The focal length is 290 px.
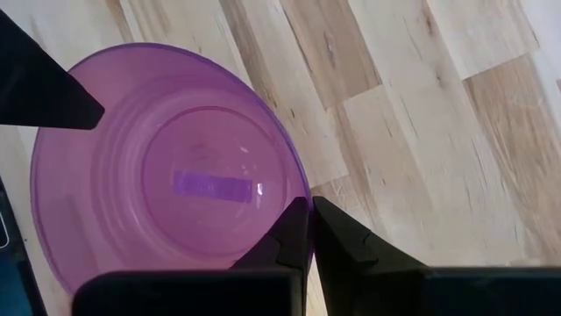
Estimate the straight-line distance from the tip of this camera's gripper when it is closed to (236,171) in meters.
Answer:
0.045

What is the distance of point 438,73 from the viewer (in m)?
0.184

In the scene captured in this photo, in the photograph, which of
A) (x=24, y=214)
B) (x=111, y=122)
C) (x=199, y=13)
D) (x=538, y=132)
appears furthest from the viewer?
(x=24, y=214)

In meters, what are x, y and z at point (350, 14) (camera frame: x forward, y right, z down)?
(0.198, 0.044, -0.102)

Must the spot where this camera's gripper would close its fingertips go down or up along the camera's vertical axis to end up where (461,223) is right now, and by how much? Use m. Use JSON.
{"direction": "down", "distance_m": 0.023}

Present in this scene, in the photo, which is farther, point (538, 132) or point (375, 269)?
point (538, 132)

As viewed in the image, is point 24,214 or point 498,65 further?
point 24,214

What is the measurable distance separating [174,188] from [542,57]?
0.223m

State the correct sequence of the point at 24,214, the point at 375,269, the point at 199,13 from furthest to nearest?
the point at 24,214 → the point at 199,13 → the point at 375,269

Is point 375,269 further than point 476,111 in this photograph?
No

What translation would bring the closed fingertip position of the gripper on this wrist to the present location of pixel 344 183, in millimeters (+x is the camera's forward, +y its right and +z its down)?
(98, 31, -1)

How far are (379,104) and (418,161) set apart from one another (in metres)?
0.047

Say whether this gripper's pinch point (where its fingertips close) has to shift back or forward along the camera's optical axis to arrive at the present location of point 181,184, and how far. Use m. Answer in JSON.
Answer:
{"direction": "forward", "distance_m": 0.031}

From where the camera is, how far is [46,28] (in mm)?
287

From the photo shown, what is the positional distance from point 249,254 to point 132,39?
268 millimetres

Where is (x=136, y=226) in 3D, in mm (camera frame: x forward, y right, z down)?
(139, -74, 32)

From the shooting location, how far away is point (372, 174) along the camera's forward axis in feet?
0.658

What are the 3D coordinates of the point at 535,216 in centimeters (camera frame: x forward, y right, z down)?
(17.3, 15.3, 3.5)

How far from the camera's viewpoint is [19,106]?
0.311ft

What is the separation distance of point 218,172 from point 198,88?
1.57 inches

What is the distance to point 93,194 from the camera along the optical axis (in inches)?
5.16

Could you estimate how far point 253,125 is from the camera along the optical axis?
0.417 feet

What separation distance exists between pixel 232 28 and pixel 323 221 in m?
0.197

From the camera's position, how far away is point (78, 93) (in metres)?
0.110

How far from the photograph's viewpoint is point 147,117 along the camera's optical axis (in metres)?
0.129

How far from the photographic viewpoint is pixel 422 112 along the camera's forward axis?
18.8 cm

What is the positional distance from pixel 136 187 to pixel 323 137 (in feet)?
0.415
